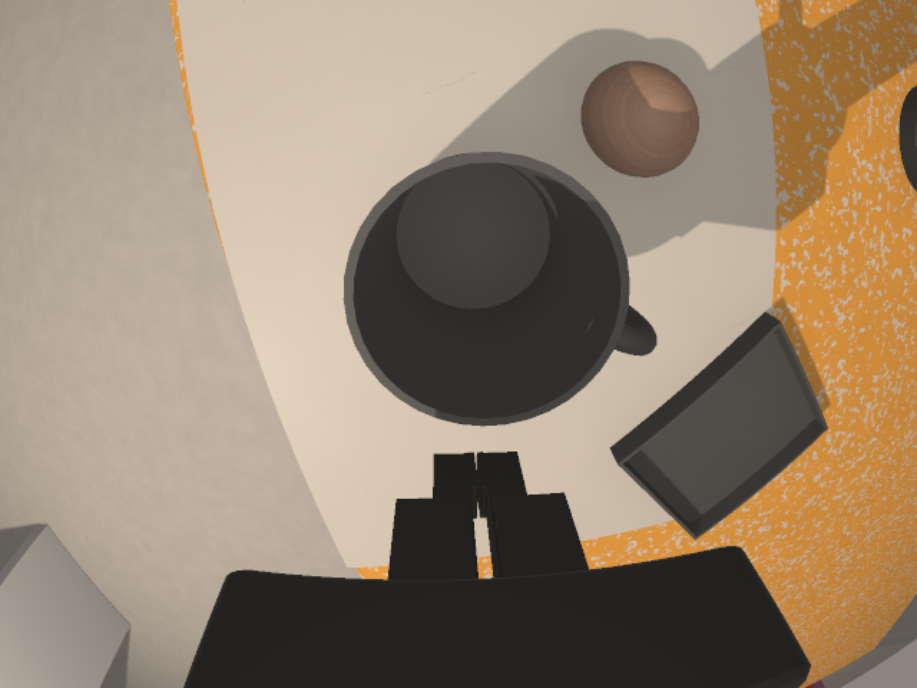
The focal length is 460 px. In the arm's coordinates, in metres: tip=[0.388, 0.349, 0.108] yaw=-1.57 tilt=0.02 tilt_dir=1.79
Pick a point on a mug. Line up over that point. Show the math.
Mug: at (489, 290)
Going straight down, the gripper lands at: (467, 347)
Error right in the picture ≈ 0.012 m
Error up in the picture ≈ 0.035 m
Picture right, in the arm's axes = (cos(yaw), sin(yaw)) = (cos(-1.57), sin(-1.57)) = (0.001, -1.000)
Picture up, in the arm's axes = (-sin(yaw), cos(yaw)) = (1.000, 0.001)
Move = error right × picture right + error up × picture up = 0.012 × (0.001, -1.000) + 0.035 × (1.000, 0.001) = (0.035, -0.012) m
Goal = tip + move = (0.388, 0.349) + (0.035, -0.012) = (0.423, 0.337) m
Length of the move = √(0.035² + (-0.012)²) = 0.037 m
Lined up to begin with (within 0.02 m)? 0.037 ≥ 0.02, so no
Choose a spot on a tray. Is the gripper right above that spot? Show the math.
Tray: at (725, 430)
Going straight down, the gripper lands at: (467, 347)
Error right in the picture ≈ 0.186 m
Error up in the picture ≈ -0.065 m
Picture right, in the arm's axes = (cos(yaw), sin(yaw)) = (cos(-1.57), sin(-1.57)) = (0.001, -1.000)
Picture up, in the arm's axes = (-sin(yaw), cos(yaw)) = (1.000, 0.001)
Move = error right × picture right + error up × picture up = 0.186 × (0.001, -1.000) + (-0.065) × (1.000, 0.001) = (-0.065, -0.186) m
Goal = tip + move = (0.388, 0.349) + (-0.065, -0.186) = (0.323, 0.163) m
Length of the move = √((-0.065)² + (-0.186)²) = 0.197 m
Lined up (within 0.02 m)? 0.197 ≥ 0.02, so no
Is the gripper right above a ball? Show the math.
Ball: at (639, 119)
Going straight down, the gripper lands at: (467, 347)
Error right in the picture ≈ 0.069 m
Error up in the picture ≈ 0.125 m
Picture right, in the arm's axes = (cos(yaw), sin(yaw)) = (cos(-1.57), sin(-1.57)) = (0.001, -1.000)
Picture up, in the arm's axes = (-sin(yaw), cos(yaw)) = (1.000, 0.001)
Move = error right × picture right + error up × picture up = 0.069 × (0.001, -1.000) + 0.125 × (1.000, 0.001) = (0.125, -0.069) m
Goal = tip + move = (0.388, 0.349) + (0.125, -0.069) = (0.513, 0.280) m
Length of the move = √(0.125² + (-0.069)²) = 0.143 m
Lined up (within 0.02 m)? 0.143 ≥ 0.02, so no
